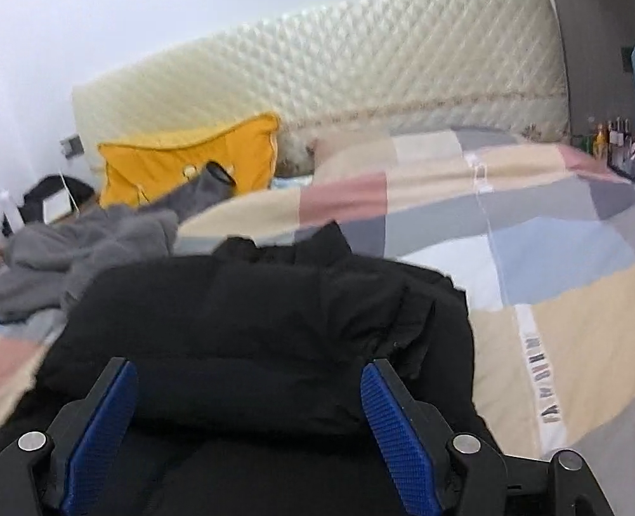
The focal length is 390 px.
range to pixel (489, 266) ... 54 cm.
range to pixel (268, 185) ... 107 cm.
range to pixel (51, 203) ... 129 cm.
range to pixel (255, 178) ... 103 cm.
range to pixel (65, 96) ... 125 cm.
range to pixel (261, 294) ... 36 cm.
